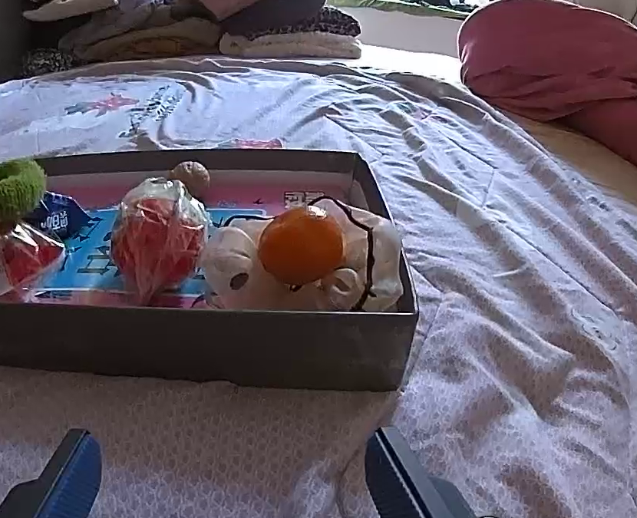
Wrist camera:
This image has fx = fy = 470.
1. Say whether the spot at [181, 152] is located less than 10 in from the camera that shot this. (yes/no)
No.
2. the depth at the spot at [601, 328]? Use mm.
231 mm.
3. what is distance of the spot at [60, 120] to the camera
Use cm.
54.8 cm.
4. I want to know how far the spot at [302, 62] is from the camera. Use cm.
84.6 cm.
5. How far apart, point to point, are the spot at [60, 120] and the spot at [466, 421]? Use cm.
60.5 cm.
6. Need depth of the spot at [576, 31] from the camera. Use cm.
68.1 cm.
